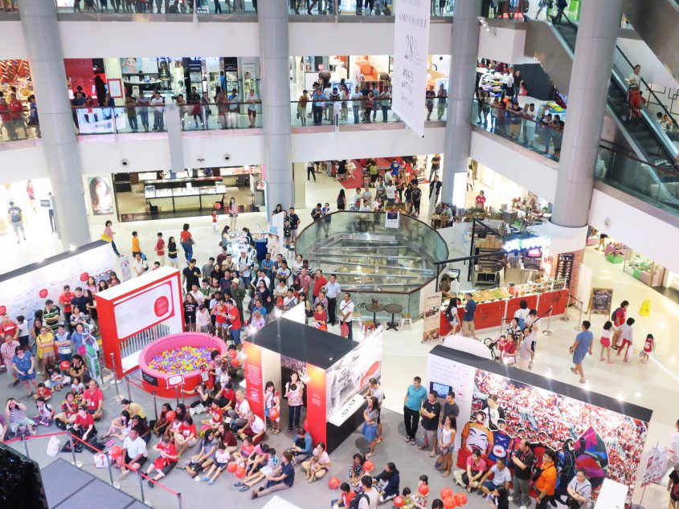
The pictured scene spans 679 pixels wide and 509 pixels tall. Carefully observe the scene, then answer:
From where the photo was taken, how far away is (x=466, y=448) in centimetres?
1040

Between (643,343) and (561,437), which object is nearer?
(561,437)

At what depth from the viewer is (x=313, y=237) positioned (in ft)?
60.9

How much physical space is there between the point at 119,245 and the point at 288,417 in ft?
35.6

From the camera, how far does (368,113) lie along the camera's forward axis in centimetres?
2043

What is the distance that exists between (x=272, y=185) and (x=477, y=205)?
6.89m

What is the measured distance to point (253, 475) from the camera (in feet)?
34.0

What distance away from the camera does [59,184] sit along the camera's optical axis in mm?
18041

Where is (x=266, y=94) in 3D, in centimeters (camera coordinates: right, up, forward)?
(-214, 471, 1903)

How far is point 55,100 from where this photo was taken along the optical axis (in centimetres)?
1736

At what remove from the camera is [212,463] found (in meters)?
10.7

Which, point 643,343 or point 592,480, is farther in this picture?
point 643,343

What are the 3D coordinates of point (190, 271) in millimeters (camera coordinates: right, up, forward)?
(-3531, -412, 15457)

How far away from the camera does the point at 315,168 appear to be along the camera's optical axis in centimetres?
2836

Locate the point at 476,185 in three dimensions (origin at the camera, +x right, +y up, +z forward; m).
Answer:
(5.81, 2.94, 26.94)

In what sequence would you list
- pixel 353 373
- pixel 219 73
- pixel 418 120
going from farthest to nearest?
pixel 219 73, pixel 353 373, pixel 418 120

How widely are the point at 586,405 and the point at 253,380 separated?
5649mm

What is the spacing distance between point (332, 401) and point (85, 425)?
425 cm

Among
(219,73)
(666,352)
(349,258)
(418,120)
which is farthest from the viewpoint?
(219,73)

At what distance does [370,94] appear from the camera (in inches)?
810

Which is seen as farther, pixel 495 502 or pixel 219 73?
pixel 219 73

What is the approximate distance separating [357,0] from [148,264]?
9813 millimetres

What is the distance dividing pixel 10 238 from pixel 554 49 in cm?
1690
